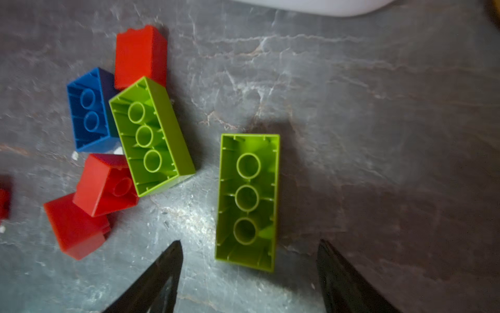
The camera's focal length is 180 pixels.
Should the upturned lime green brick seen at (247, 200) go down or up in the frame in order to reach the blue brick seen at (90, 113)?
up
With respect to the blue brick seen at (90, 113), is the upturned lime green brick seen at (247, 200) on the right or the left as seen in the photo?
right
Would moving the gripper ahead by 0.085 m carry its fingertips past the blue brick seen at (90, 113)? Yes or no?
yes
